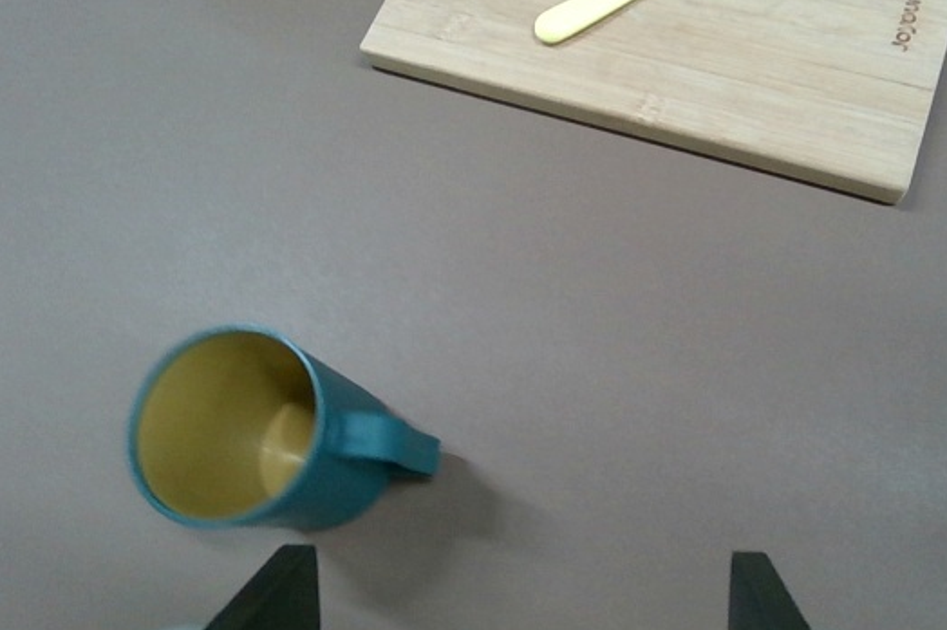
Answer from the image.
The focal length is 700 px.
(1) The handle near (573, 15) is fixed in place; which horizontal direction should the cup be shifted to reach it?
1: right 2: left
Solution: 1
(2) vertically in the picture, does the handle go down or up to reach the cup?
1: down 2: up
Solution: 1
